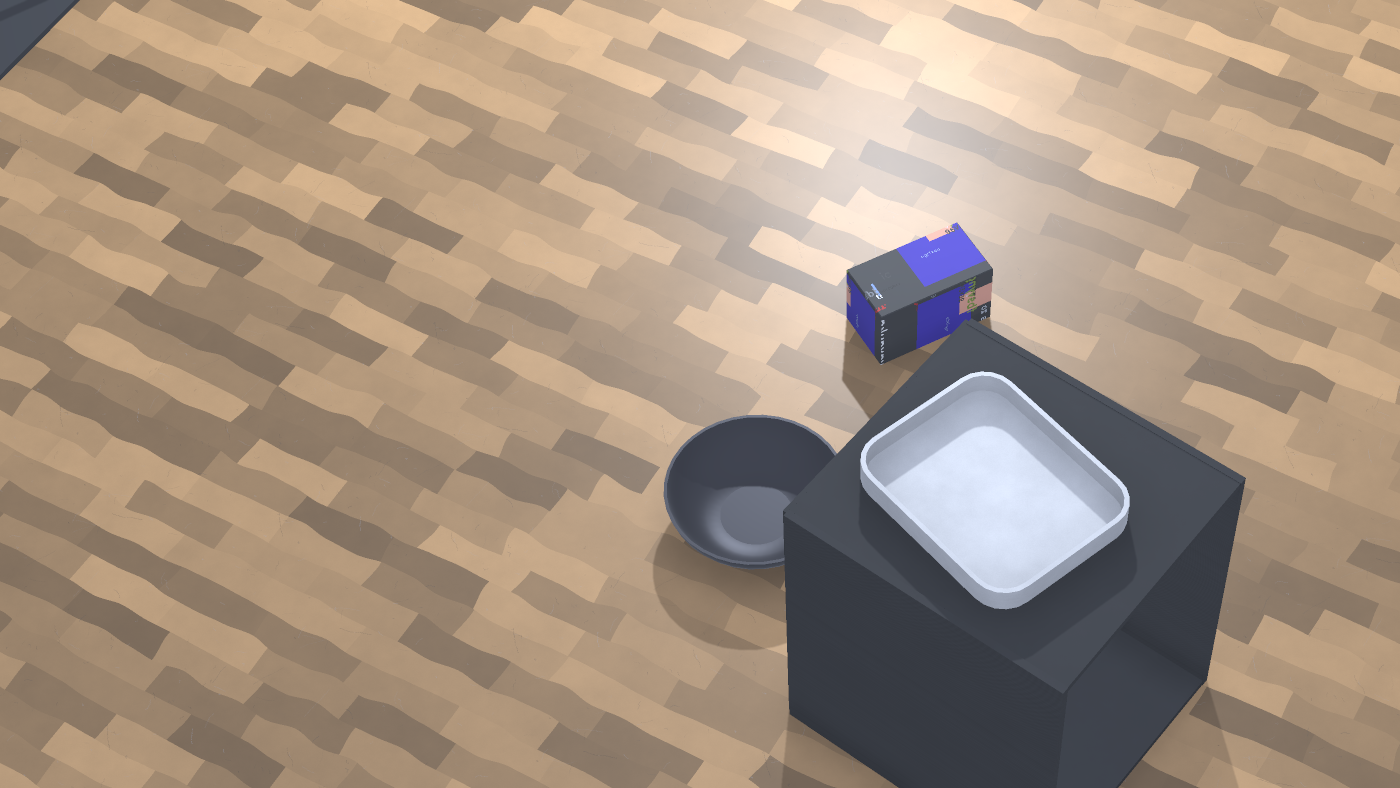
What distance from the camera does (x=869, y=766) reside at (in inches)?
96.85

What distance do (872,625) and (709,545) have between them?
34.7 cm

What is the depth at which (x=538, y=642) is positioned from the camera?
255.5 cm

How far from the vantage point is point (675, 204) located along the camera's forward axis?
2.868 m

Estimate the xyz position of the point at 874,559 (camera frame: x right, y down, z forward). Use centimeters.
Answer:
(13.8, 13.1, 222.6)

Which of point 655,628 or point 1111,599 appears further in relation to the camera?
point 655,628

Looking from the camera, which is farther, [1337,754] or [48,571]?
[48,571]

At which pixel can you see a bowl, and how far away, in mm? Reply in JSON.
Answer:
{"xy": [742, 486], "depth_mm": 2646}

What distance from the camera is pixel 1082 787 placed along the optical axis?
243.4cm

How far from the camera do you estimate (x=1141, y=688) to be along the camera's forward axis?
2492mm

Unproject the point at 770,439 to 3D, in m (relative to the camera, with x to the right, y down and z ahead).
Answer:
(0.066, 0.043, 2.652)

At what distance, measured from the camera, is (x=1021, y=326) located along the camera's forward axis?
9.035 feet

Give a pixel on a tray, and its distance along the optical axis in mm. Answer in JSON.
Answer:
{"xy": [994, 489], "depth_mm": 2258}

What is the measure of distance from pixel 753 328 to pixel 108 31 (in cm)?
81.8

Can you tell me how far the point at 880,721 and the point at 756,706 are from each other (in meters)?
0.157

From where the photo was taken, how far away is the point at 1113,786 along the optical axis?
243.3cm

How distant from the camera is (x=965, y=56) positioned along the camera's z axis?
2.978 metres

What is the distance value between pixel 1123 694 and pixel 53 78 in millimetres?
1331

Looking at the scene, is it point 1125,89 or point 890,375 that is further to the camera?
point 1125,89
